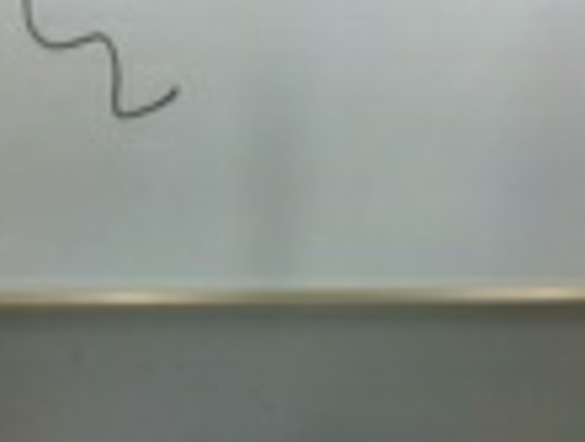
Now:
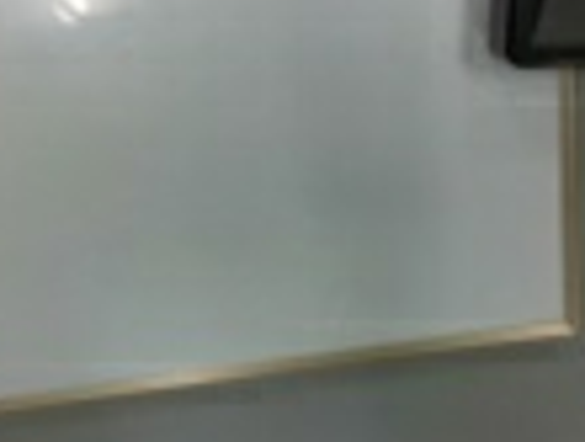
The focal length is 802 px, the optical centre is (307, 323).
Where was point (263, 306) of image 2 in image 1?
[496, 235]
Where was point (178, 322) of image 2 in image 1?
[413, 239]
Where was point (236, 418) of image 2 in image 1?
[425, 345]
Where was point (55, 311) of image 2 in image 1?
[302, 213]
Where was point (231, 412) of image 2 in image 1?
[422, 339]
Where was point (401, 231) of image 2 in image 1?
out of view
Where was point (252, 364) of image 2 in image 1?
[471, 290]
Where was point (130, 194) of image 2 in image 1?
[405, 109]
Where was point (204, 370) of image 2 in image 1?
[425, 290]
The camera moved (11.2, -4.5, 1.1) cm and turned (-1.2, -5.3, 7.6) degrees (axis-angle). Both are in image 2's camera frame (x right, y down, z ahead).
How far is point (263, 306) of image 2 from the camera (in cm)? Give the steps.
Same point in image 1: (496, 235)
Lens distortion: small
Corrected for the turn = (496, 235) rotated by (1.2, 5.3, -7.6) degrees = (562, 186)
Disparity in x = 562 − 263 = 299 px
Pixels from centre = 562 − 307 = 255 px
Depth = (focal length × move right − pixels from centre × move ahead) / disparity = (802 × 11.2 − 255 × 1.1) / 299 = (8982.4 − 280.5) / 299 = 8701.9 / 299 = 29.1 cm
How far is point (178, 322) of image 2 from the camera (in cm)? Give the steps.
Same point in image 1: (413, 239)
Lens distortion: small
Corrected for the turn = (413, 239) rotated by (1.2, 5.3, -7.6) degrees = (476, 202)
Disparity in x = 476 − 178 = 298 px
Pixels from centre = 476 − 307 = 169 px
Depth = (focal length × move right − pixels from centre × move ahead) / disparity = (802 × 11.2 − 169 × 1.1) / 298 = (8982.4 − 185.9) / 298 = 8796.5 / 298 = 29.5 cm
